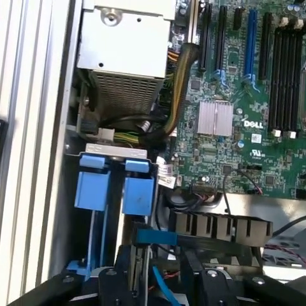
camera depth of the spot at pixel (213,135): 328 mm.
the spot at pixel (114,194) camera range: 201 mm.
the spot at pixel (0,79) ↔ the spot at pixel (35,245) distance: 226 mm.
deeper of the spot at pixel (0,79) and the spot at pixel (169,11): The spot at pixel (0,79).
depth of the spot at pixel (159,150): 267 mm.
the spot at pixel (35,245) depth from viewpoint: 319 mm.
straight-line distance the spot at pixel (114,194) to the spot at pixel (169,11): 143 mm.
